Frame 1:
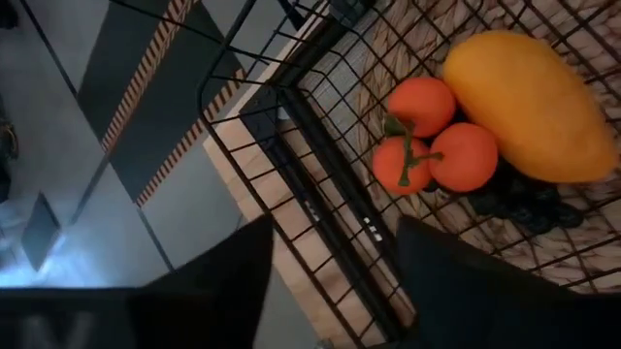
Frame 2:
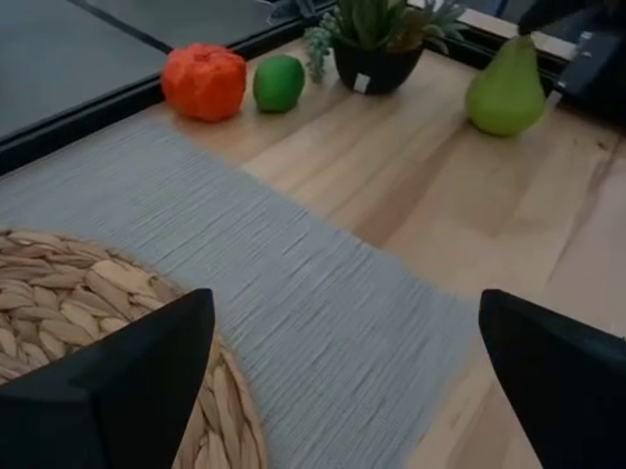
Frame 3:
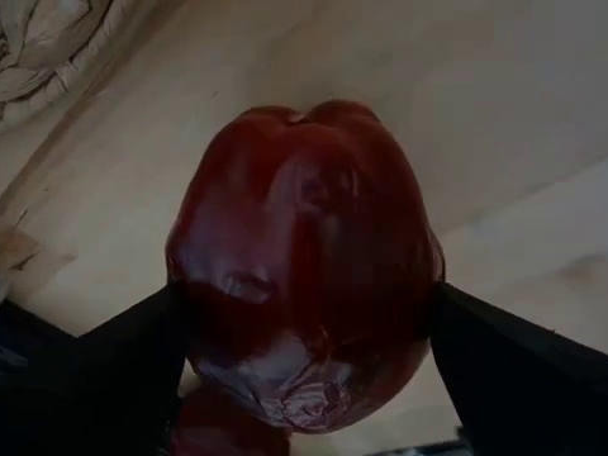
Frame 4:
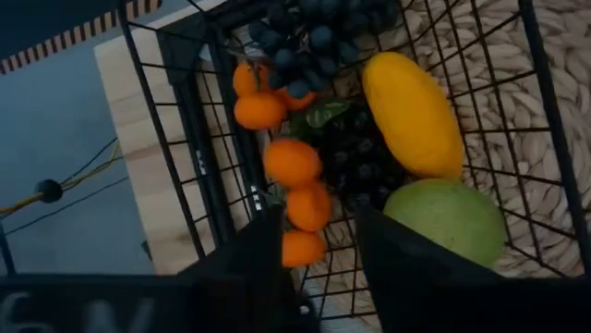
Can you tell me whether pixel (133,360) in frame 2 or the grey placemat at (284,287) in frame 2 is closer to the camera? Pixel (133,360) in frame 2
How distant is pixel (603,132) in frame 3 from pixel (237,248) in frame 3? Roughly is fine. Approx. 13 cm
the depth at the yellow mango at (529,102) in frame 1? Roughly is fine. Approx. 18 cm
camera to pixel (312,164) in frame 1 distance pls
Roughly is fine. Approx. 36 cm
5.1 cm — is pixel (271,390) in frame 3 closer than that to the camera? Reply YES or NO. NO
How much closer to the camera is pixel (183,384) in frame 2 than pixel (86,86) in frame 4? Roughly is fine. 129 cm
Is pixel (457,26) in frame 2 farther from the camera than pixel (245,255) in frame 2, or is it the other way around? Pixel (457,26) in frame 2
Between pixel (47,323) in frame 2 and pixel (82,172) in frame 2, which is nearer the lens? Pixel (47,323) in frame 2
